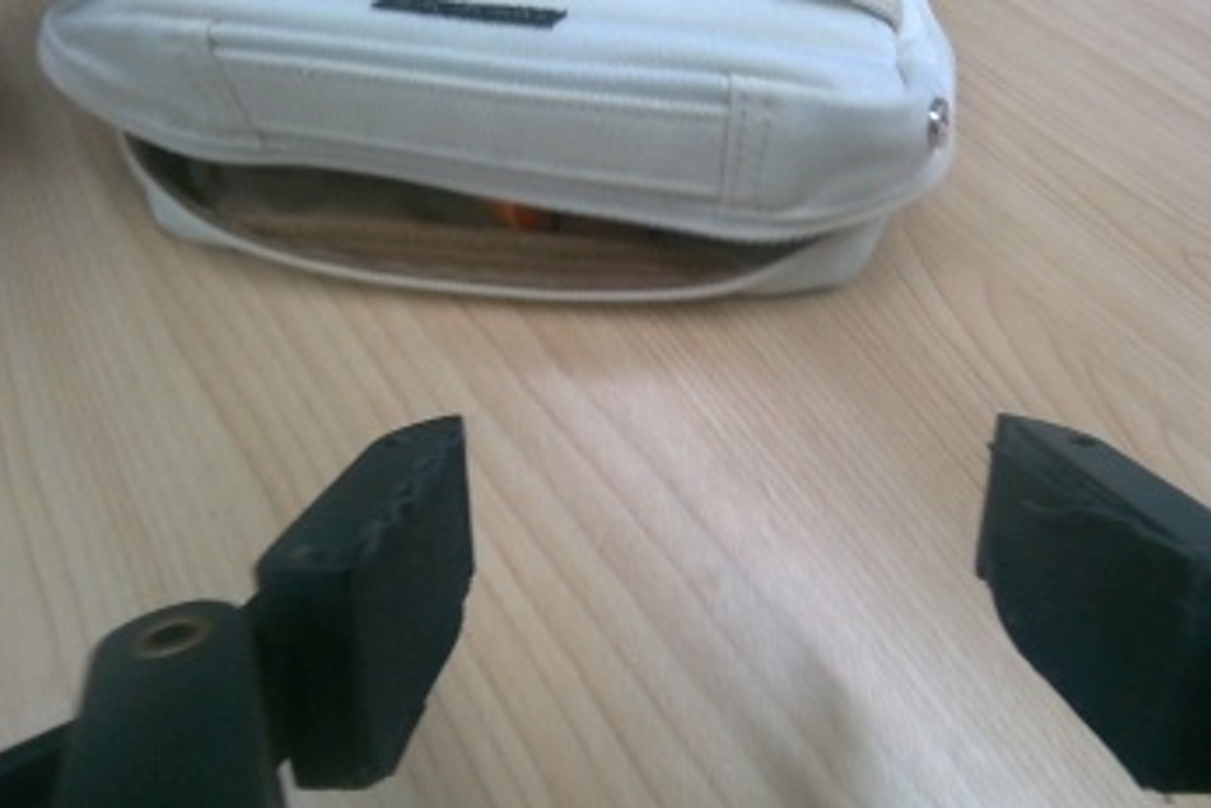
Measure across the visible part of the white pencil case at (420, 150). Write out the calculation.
Real size ≈ 21.1 cm
Opposite edges: (127, 150), (950, 150)
Size in pixels = 950 - 127 = 823 px
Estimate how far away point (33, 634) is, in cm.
16.0
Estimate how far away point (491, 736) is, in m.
0.148
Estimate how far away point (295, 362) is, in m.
0.193
